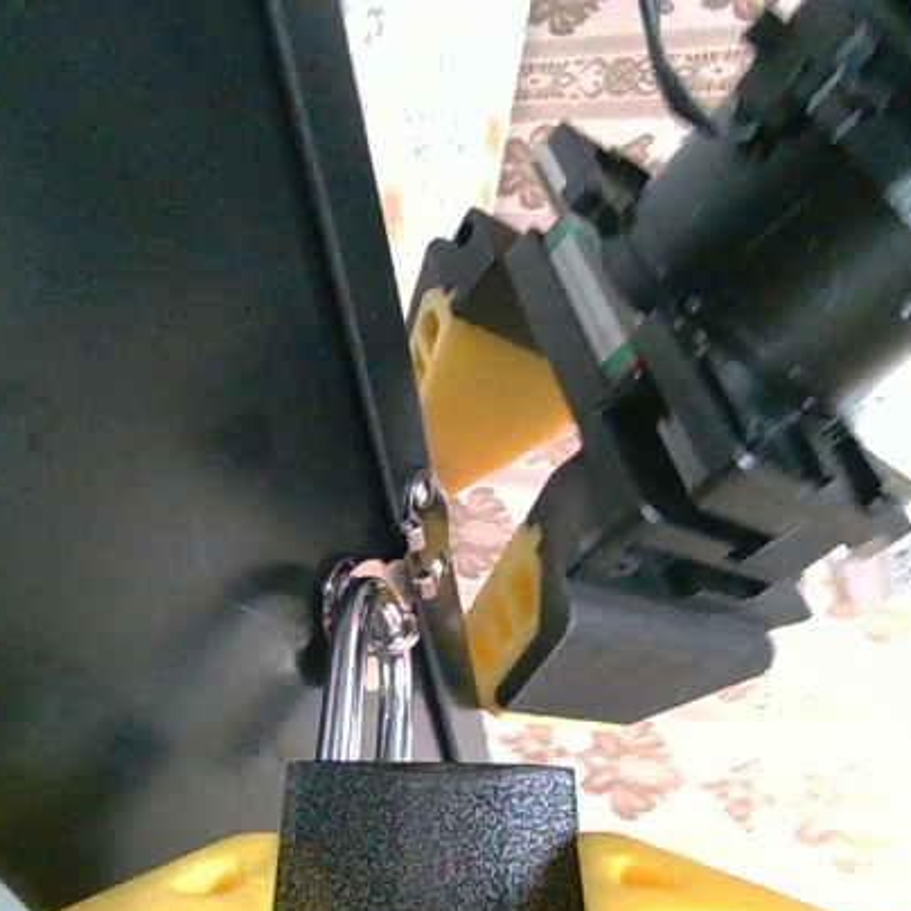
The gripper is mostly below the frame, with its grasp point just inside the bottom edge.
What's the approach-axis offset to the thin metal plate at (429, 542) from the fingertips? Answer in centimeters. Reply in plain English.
Along the gripper's pointing direction, the thin metal plate at (429, 542) lies ahead of the fingertips by 5.9 centimeters.
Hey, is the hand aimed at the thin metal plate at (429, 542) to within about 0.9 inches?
Yes.
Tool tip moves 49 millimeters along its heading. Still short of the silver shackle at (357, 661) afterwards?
No.
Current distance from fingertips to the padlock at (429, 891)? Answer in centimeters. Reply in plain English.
From the fingertips, the distance to the padlock at (429, 891) comes to 1.2 centimeters.
